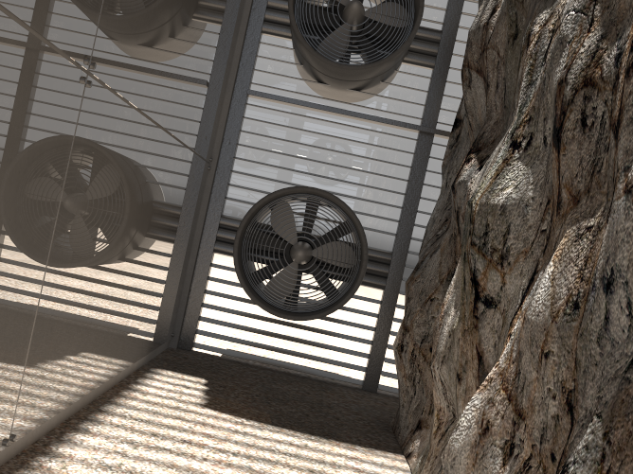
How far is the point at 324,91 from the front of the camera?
11471 millimetres

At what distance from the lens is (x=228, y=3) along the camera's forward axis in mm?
9879

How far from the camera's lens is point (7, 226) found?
4350 mm

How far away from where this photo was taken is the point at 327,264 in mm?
11399

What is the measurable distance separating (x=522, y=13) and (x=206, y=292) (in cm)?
585

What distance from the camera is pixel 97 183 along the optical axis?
590 cm

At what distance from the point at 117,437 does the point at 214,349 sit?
490 centimetres

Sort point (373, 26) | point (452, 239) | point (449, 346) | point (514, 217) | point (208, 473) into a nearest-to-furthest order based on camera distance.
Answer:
1. point (514, 217)
2. point (208, 473)
3. point (449, 346)
4. point (452, 239)
5. point (373, 26)

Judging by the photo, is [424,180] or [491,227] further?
[424,180]

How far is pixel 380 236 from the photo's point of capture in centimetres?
1146

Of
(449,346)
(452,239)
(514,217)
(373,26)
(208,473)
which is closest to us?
(514,217)

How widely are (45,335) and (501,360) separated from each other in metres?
2.90

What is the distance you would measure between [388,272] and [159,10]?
18.5 feet

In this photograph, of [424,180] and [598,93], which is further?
[424,180]

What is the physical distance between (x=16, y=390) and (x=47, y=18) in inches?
89.1

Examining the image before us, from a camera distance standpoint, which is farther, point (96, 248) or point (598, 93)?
point (96, 248)

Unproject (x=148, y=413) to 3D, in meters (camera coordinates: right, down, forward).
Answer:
(-1.49, 1.57, 7.35)

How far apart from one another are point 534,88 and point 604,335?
2.57 meters

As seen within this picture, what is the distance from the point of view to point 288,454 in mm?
7069

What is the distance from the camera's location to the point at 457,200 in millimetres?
7793

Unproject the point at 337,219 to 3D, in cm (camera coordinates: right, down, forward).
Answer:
(29, -24, 1146)

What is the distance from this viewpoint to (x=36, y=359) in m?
5.35

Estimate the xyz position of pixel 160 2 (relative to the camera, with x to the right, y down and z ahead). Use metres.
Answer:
(-1.23, -1.85, 6.61)
